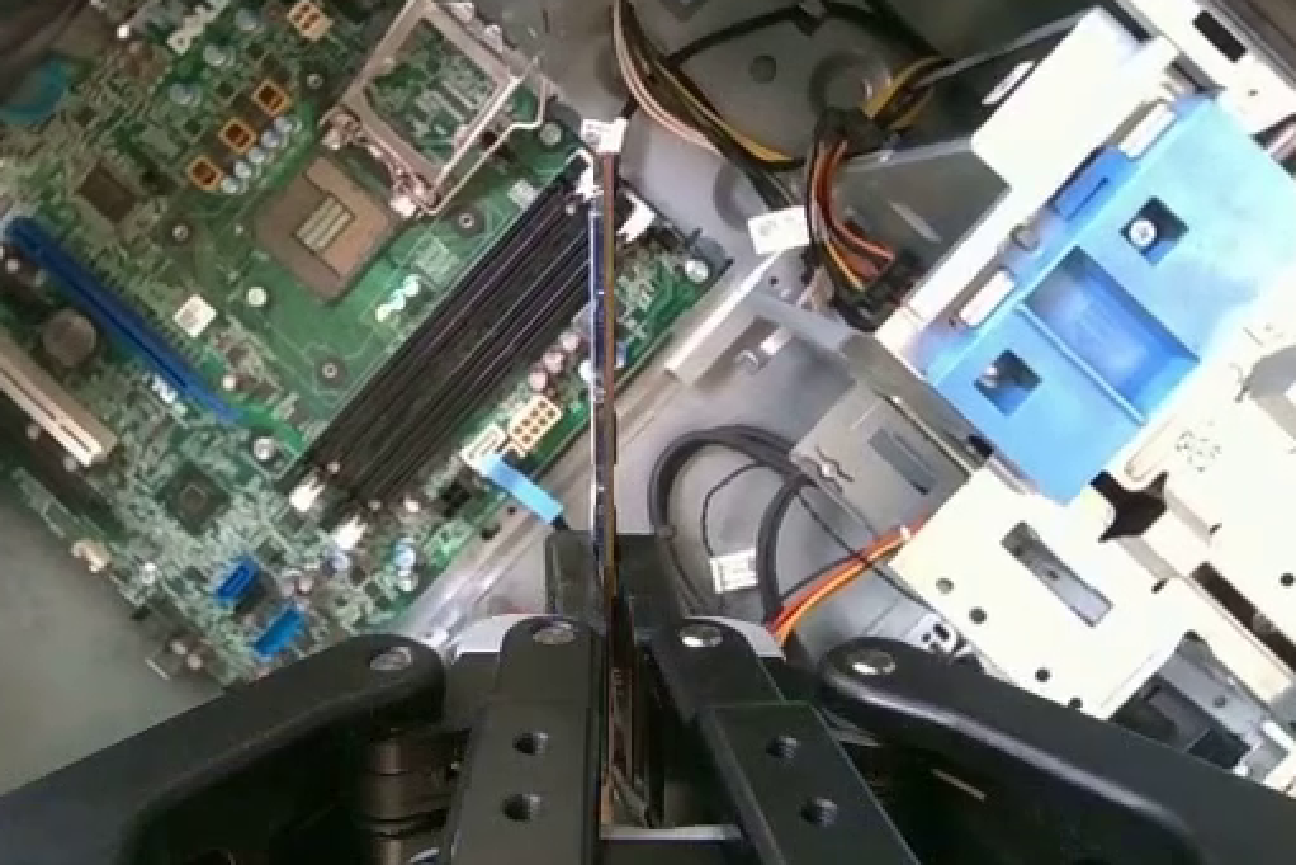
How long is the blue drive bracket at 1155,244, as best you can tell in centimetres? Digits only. 8.1
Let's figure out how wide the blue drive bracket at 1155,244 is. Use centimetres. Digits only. 4.5
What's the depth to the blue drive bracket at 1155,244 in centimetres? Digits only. 21.1
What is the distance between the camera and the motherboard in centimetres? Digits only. 36.9
